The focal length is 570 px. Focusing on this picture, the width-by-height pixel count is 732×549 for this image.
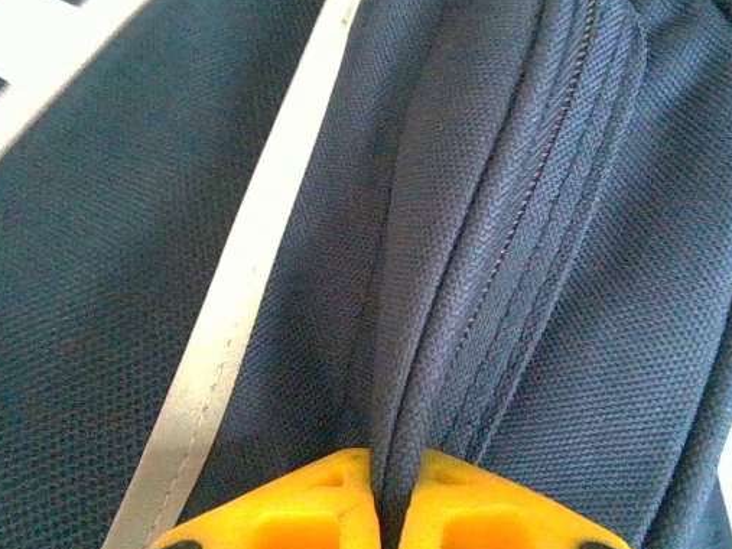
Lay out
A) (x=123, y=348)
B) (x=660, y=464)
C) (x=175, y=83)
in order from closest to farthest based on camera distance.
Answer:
(x=660, y=464) → (x=123, y=348) → (x=175, y=83)

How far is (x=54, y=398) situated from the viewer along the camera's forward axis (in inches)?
4.35

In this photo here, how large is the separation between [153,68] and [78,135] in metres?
0.025

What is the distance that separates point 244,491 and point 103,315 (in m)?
0.046

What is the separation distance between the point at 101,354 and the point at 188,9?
0.309 ft

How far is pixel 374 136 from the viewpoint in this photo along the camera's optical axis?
0.374ft

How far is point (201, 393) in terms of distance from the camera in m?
0.111

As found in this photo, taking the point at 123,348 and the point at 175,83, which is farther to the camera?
the point at 175,83

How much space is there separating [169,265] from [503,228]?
0.232 feet

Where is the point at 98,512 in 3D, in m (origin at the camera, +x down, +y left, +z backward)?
(0.043, 0.049, -0.103)

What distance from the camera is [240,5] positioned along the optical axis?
146 mm

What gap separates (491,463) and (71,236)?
10.0cm

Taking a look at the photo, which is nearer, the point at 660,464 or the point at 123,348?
the point at 660,464

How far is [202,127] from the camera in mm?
133

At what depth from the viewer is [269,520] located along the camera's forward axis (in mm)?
70

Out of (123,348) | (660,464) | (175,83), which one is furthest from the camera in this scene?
(175,83)

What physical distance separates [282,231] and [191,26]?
69 mm

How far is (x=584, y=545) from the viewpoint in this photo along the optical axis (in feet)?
0.207

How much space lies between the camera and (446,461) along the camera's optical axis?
85 millimetres

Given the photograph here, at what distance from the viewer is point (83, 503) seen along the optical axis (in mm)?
104

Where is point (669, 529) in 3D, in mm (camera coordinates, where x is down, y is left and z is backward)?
(42, -50, -93)

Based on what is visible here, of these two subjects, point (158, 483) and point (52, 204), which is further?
point (52, 204)

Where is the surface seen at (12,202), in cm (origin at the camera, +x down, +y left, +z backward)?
(-1.7, 8.4, -13.5)
